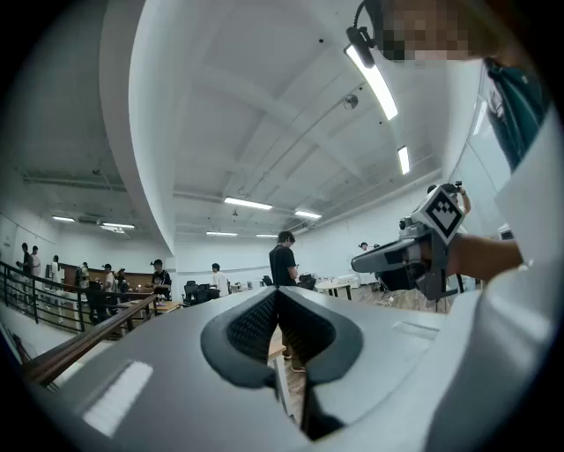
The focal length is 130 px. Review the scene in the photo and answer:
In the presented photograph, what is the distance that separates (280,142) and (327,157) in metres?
1.436

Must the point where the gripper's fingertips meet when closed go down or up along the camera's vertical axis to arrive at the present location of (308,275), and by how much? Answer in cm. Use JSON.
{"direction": "down", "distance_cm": 130.1}

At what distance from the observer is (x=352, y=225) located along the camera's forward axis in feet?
16.679

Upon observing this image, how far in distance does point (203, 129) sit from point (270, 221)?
476.2cm

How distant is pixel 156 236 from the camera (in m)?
2.196

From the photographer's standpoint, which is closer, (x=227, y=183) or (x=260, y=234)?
(x=227, y=183)

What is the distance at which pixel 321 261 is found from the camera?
5854 mm

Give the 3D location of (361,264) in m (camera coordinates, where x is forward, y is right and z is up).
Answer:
(0.186, 0.131, -0.064)

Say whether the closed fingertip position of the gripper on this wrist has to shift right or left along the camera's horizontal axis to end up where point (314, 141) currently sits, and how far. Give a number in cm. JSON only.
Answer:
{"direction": "right", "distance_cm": 80.5}

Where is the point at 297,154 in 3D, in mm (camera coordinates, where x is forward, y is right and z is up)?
(3125, 463, 1745)

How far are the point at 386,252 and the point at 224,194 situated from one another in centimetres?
408.5

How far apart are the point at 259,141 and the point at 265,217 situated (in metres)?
3.611

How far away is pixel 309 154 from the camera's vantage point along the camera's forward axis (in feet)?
10.053

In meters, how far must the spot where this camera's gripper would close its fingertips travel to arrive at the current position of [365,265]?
0.147

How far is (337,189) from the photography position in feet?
15.924

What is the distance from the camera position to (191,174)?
2.855 metres

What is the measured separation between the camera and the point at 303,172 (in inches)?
147.85

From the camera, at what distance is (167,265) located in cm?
437.2

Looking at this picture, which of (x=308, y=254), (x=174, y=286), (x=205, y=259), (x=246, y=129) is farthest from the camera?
(x=308, y=254)

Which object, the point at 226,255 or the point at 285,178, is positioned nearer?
the point at 285,178

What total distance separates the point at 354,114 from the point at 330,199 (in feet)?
11.135

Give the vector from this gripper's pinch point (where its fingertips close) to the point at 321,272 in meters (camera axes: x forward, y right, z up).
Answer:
(5.636, 1.924, -2.175)

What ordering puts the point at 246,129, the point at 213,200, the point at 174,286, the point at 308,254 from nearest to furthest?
the point at 246,129
the point at 213,200
the point at 174,286
the point at 308,254

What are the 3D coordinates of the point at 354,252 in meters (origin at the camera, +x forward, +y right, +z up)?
(4.815, 3.010, -1.159)

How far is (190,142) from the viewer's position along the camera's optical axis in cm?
216.4

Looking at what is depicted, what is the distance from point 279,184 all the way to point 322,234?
3470mm
